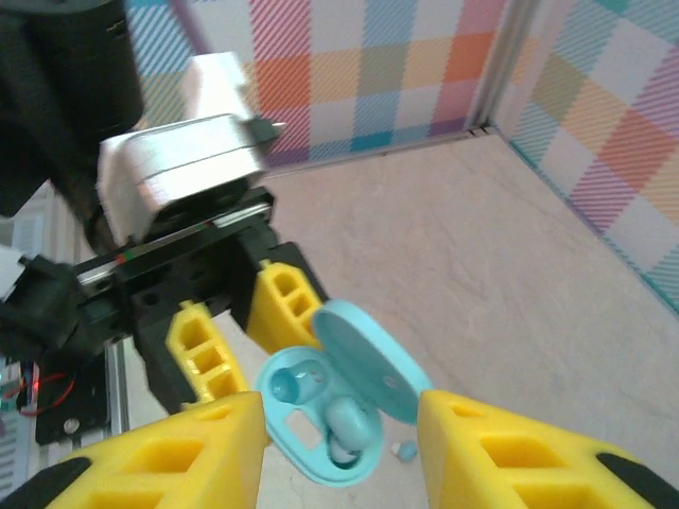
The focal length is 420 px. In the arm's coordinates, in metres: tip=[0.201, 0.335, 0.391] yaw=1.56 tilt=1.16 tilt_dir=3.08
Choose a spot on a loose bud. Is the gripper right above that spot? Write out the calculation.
Loose bud: at (403, 451)
Where the gripper would land: (320, 486)
Gap right in the picture ≈ 0.103 m
Gap up in the picture ≈ 0.089 m
Picture right, in the arm's axes = (cos(yaw), sin(yaw)) = (cos(1.56), sin(1.56)) = (0.011, 1.000)
Picture up, in the arm's axes = (-sin(yaw), cos(yaw)) = (-1.000, 0.011)
Move = gap right × picture right + gap up × picture up = 0.103 × (0.011, 1.000) + 0.089 × (-1.000, 0.011) = (-0.088, 0.104) m
New position = tip + move = (0.201, 0.335) + (-0.088, 0.104) = (0.113, 0.439) m
Distance to move = √((-0.088)² + 0.104²) = 0.136 m
Lined up (within 0.02 m)? 0.136 ≥ 0.02, so no
